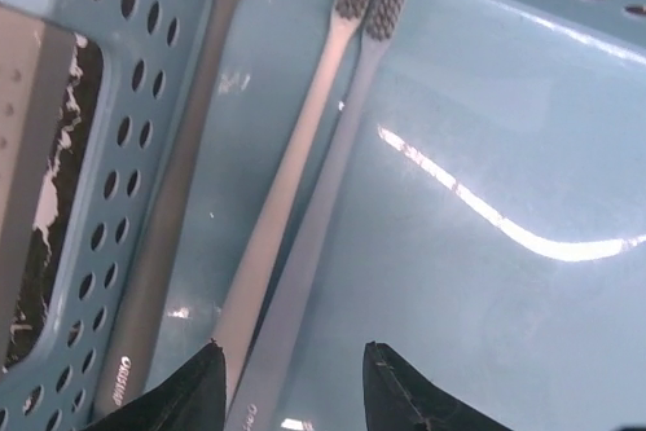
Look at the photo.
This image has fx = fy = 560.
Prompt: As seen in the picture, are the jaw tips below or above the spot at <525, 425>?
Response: Above.

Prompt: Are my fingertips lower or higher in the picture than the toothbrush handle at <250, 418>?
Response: Higher.

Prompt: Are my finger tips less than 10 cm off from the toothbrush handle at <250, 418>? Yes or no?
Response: Yes.

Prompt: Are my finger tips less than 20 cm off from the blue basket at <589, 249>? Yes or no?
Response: Yes.

